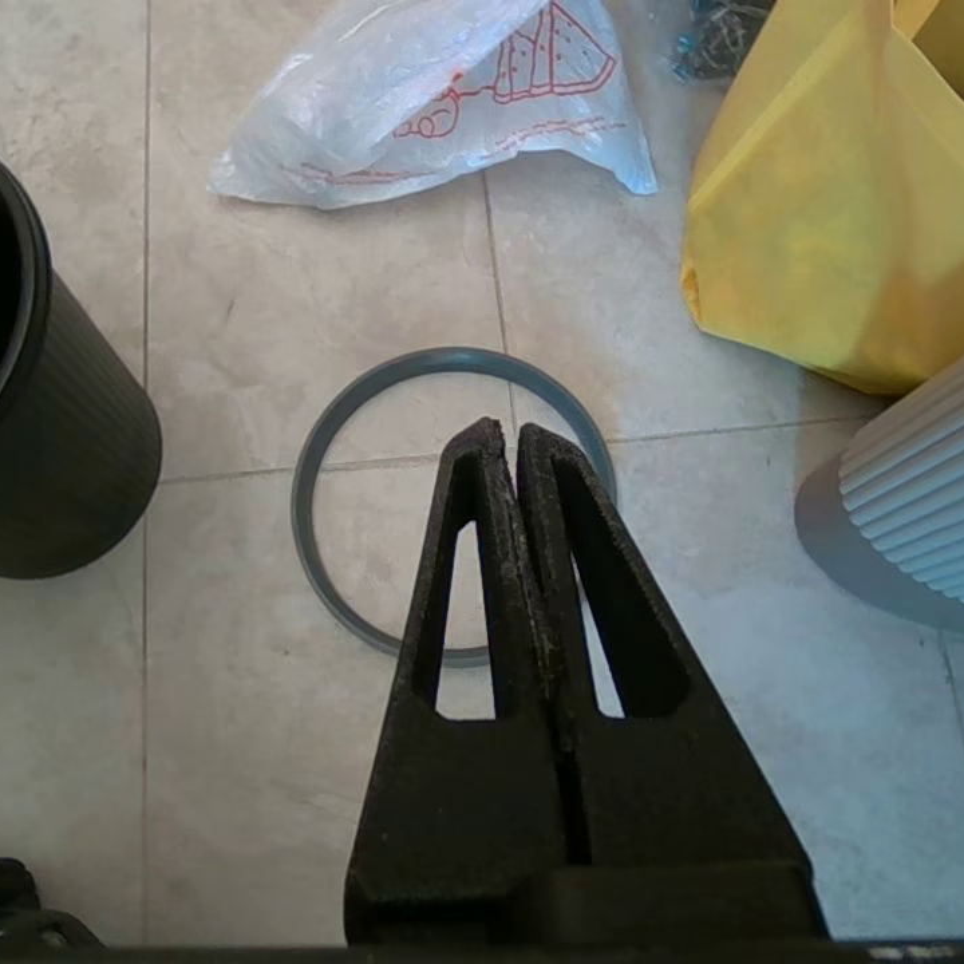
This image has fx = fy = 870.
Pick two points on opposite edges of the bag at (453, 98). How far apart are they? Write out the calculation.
True size ≈ 31.4 cm
Opposite edges: (250, 108), (628, 90)
Apparent size = sqrt((628 - 250)^2 + (108 - 90)^2) = 378 px
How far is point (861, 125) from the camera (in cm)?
51.9
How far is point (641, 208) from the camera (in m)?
0.75
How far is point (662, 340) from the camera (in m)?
0.71
